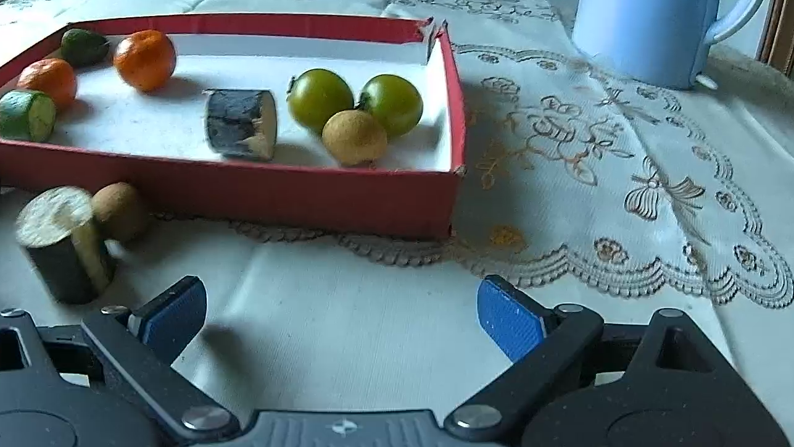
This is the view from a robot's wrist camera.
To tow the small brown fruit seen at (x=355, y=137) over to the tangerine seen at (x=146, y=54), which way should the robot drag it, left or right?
Left.
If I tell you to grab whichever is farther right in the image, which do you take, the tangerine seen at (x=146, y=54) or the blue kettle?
The blue kettle.
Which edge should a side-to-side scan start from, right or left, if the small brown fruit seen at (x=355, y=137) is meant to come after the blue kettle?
Right.
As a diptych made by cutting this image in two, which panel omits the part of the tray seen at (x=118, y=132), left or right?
Right.
